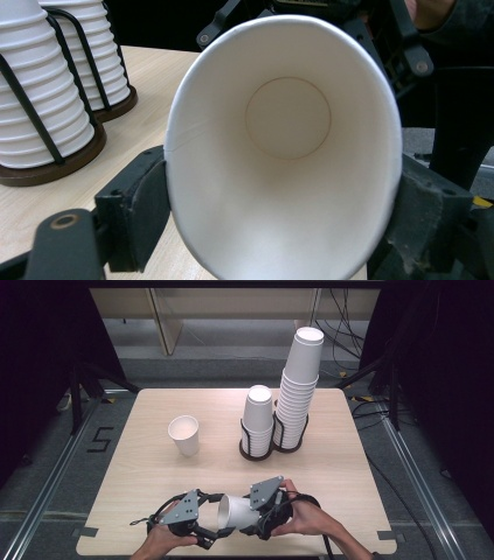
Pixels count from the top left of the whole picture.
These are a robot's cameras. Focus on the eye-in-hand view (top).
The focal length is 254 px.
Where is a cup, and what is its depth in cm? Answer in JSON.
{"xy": [286, 152], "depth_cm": 13.3}
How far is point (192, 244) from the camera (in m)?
0.09
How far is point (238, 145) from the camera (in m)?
0.12
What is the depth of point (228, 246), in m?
0.09
